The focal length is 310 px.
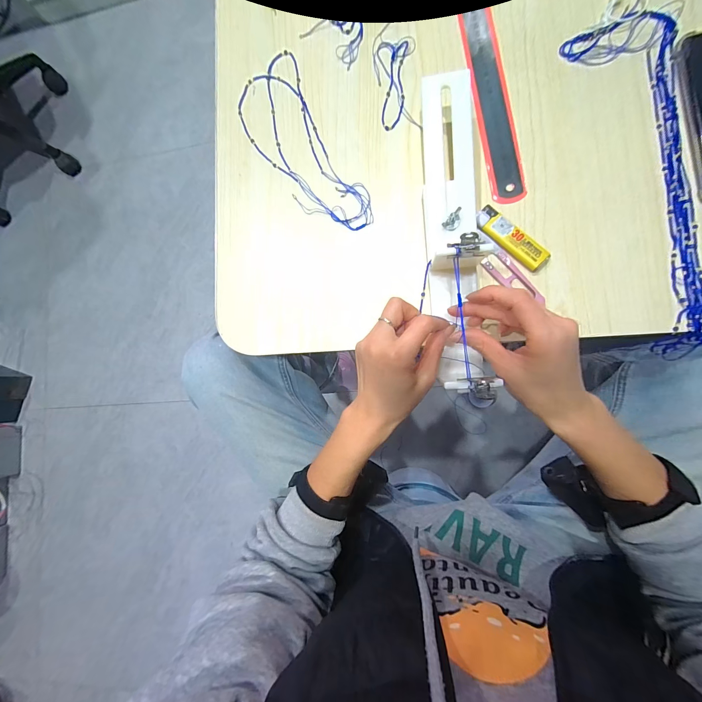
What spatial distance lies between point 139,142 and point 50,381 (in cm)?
82.2

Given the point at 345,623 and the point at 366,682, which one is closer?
the point at 366,682

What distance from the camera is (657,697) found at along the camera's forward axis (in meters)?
0.182

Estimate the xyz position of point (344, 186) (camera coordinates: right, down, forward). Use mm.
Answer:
(-7, -187, 350)

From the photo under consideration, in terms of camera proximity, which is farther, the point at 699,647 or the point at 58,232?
the point at 58,232

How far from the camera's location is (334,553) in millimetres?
326

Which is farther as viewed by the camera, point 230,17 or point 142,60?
point 142,60

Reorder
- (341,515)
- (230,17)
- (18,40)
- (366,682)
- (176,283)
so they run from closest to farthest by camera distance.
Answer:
(366,682) → (341,515) → (230,17) → (176,283) → (18,40)

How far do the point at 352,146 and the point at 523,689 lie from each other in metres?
0.500

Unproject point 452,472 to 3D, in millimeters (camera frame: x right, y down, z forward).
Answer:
(256, 304, 773)

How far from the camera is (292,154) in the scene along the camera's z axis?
0.365 metres

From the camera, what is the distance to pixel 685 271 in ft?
0.946

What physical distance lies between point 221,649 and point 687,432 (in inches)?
18.34

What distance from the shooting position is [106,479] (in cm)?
93.3

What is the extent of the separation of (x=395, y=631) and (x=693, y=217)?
442 millimetres

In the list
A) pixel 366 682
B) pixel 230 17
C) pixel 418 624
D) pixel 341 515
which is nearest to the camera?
pixel 366 682

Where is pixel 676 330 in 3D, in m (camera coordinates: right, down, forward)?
(0.303, -0.020, 0.287)

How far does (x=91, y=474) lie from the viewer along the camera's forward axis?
937 mm

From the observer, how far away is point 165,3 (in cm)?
102.5

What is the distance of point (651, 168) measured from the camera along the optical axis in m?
0.302

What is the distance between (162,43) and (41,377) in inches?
46.26

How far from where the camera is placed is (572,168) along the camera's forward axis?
1.027 ft

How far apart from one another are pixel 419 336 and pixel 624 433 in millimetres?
194
